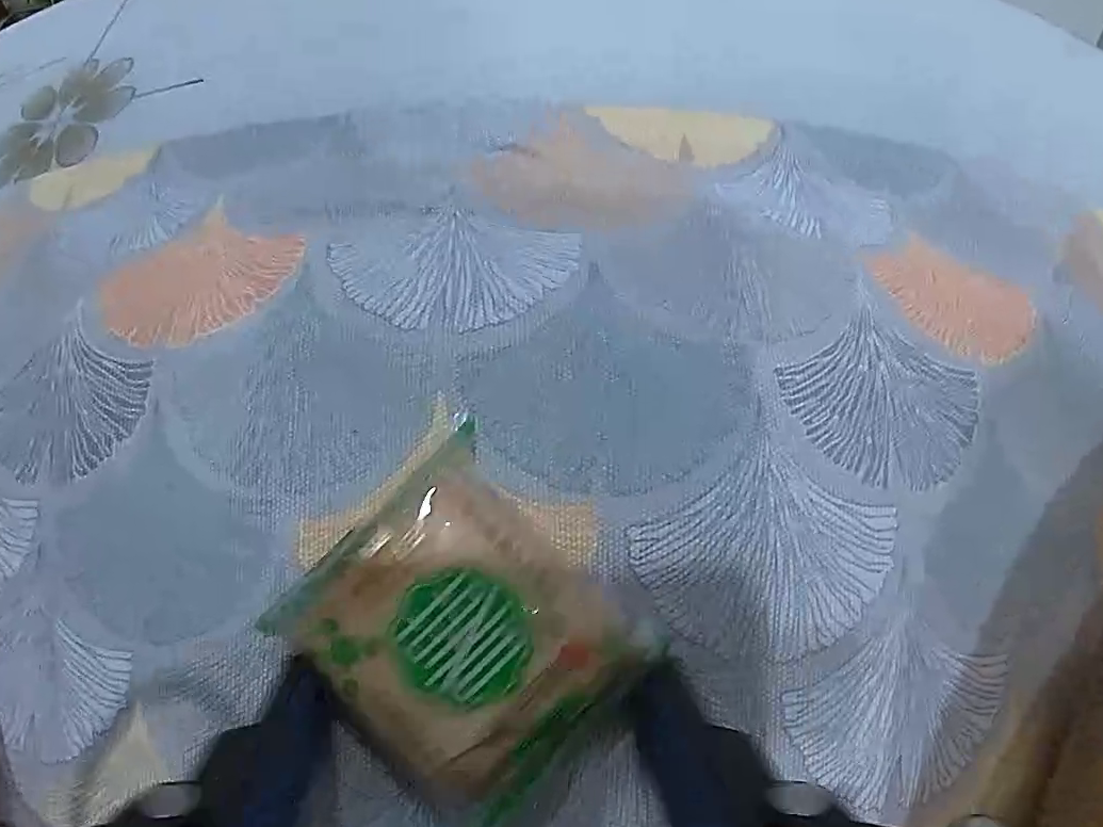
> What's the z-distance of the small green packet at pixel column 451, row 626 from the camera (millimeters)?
Approximately 106 millimeters.
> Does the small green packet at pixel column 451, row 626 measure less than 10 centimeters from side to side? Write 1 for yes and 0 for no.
1
